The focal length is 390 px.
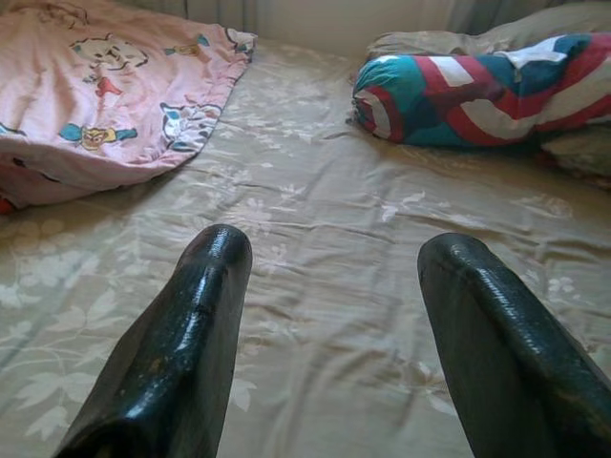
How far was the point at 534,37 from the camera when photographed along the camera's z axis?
93.7 cm

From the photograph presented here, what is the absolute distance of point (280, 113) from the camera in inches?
36.34

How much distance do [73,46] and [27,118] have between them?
37.4 cm

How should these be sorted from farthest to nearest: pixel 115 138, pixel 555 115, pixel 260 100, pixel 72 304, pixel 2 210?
pixel 260 100 > pixel 555 115 > pixel 115 138 > pixel 2 210 > pixel 72 304

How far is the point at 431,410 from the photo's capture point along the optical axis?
0.433 metres

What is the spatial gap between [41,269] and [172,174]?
0.262 m

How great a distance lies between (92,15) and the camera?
106.6cm

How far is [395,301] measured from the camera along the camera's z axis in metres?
0.551

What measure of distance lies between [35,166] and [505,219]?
0.796 meters

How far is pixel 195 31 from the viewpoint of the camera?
3.591 ft

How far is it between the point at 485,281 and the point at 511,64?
0.948 meters

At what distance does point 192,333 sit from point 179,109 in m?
0.842

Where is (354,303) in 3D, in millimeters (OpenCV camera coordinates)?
(67, 106, 532)

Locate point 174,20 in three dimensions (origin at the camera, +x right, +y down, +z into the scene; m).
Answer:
(-0.391, -0.615, 1.134)

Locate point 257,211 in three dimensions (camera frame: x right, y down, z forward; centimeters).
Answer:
(-8.2, -2.7, 64.4)

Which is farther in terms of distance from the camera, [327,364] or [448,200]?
[448,200]

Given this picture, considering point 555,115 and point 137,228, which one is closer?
point 137,228

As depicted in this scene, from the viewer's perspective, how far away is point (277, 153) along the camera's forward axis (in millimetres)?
790

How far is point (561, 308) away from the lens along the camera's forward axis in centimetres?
60.0

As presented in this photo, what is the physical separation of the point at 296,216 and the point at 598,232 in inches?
24.45

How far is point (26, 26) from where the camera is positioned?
0.946m

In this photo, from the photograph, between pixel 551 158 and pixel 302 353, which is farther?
pixel 551 158

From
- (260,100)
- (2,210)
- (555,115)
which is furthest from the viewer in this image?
(260,100)
